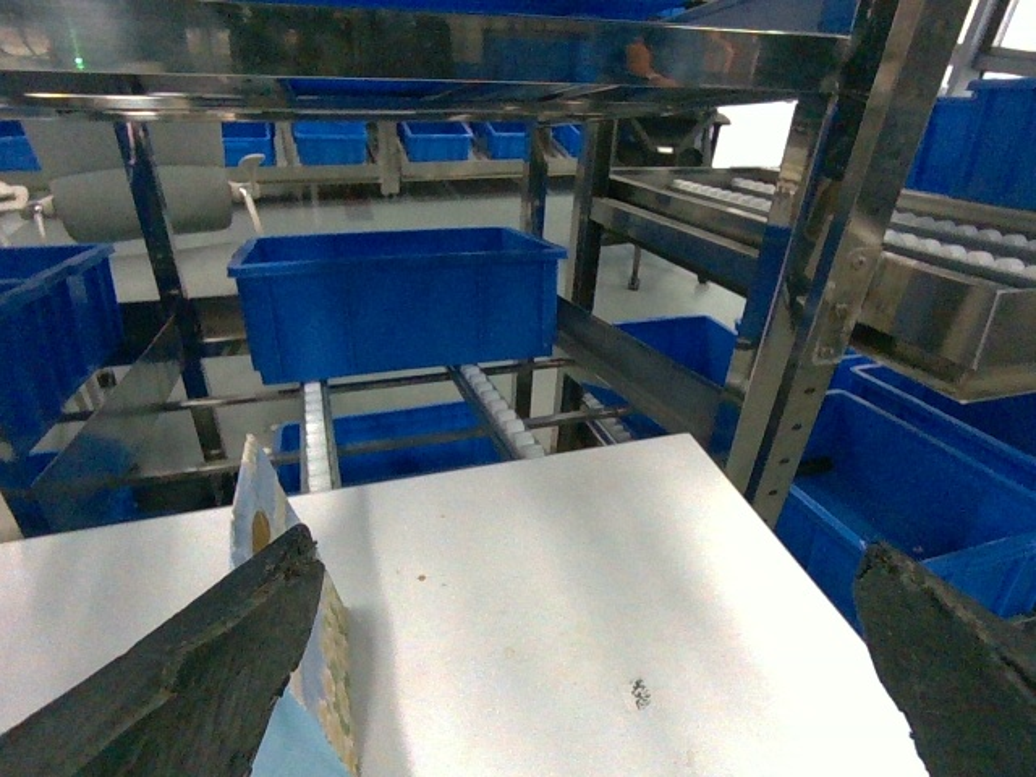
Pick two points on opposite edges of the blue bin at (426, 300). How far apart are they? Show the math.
Actual size ≈ 43.4 cm
Endpoints: (244, 312), (556, 293)
Size in the image = √((556 − 244)² + (312 − 293)²) = 313 px
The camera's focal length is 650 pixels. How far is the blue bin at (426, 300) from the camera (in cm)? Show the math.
Depth = focal length × actual size ÷ size in the image = 650 × 43.4 ÷ 313 = 90.1 cm
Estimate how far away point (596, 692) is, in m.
0.40
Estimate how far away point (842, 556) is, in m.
0.87
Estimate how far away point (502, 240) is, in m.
1.17
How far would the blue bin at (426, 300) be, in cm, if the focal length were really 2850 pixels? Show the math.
Depth = focal length × actual size ÷ size in the image = 2850 × 43.4 ÷ 313 = 395.2 cm
